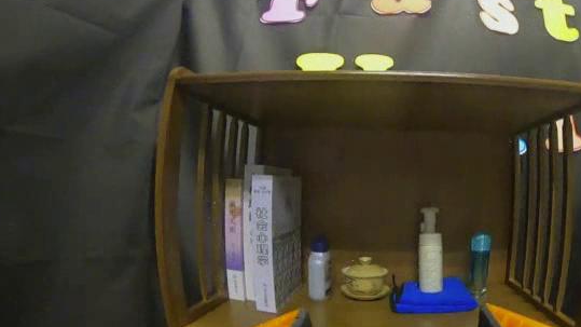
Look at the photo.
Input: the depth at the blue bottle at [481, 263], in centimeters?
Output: about 52.2 cm
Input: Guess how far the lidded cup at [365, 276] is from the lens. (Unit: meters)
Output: about 0.548 m
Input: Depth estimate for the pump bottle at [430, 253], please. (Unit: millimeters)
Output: about 557 mm
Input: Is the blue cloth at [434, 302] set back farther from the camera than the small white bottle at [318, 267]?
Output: no
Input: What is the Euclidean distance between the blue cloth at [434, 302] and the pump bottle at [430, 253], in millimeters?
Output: about 108 mm
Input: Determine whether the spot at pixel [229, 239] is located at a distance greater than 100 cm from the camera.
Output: no
